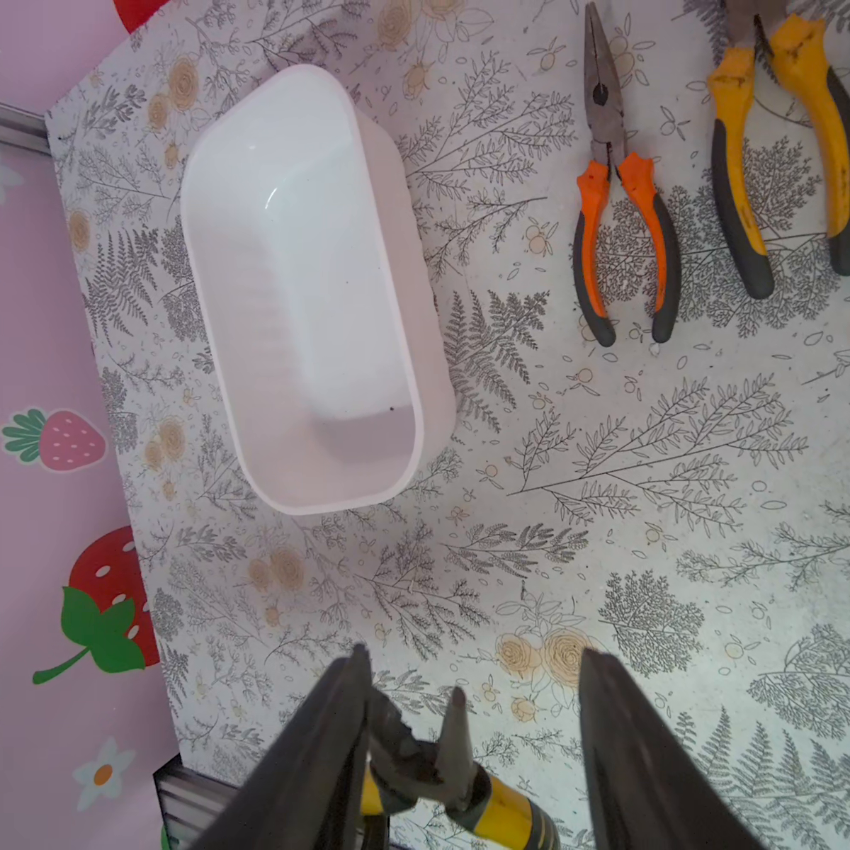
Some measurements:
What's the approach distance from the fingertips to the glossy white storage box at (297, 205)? 13.5 inches
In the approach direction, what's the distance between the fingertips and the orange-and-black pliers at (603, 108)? 9.2 inches
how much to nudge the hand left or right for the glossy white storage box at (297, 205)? Left by 5.5 inches
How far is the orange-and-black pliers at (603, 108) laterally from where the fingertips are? Right by 2.7 inches
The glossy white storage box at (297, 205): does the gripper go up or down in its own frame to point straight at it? Up
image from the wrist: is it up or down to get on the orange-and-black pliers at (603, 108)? Up
